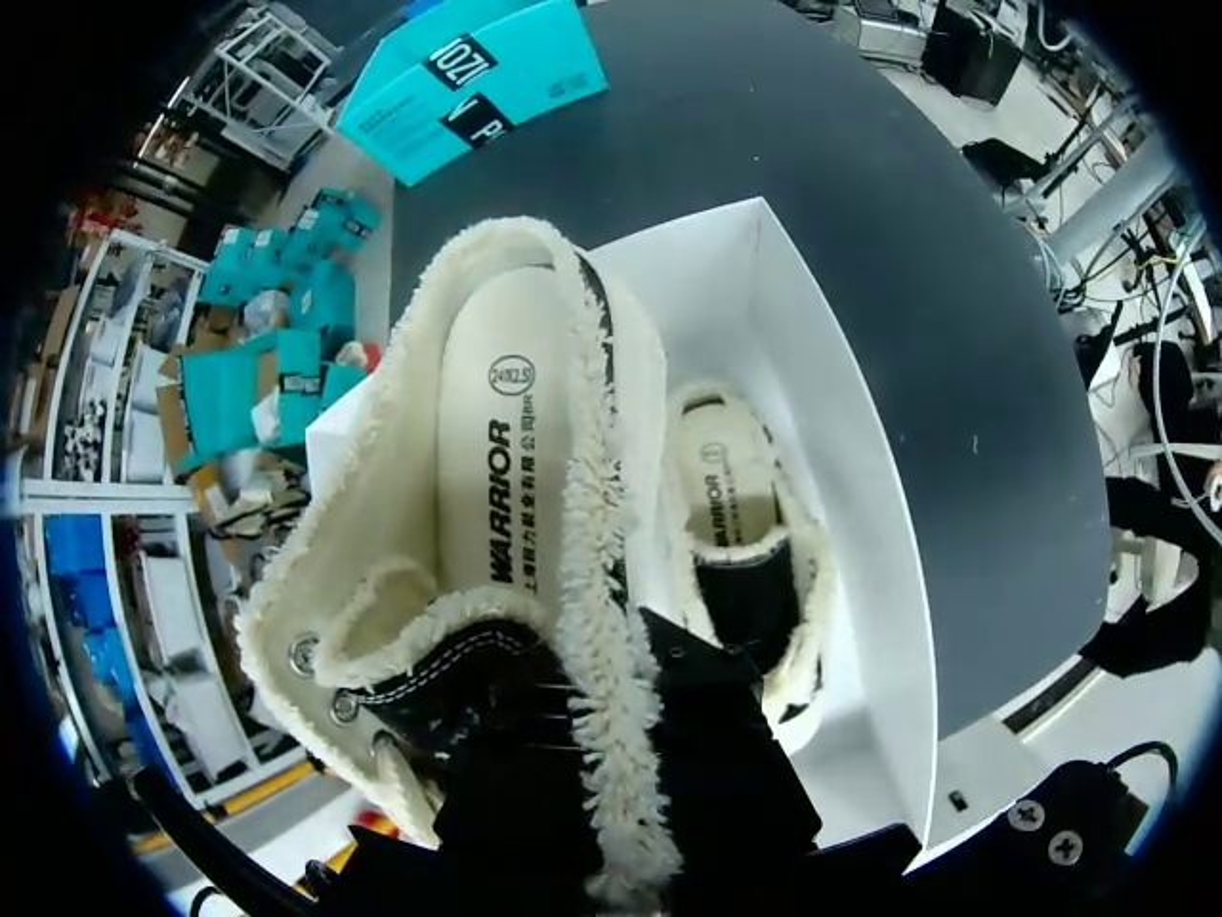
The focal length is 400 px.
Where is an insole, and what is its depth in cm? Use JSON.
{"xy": [722, 447], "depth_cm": 22.4}
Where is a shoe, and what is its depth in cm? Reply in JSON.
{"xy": [753, 564], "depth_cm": 19.9}
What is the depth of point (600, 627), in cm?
7.4
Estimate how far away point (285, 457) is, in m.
0.957
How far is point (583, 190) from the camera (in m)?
0.320
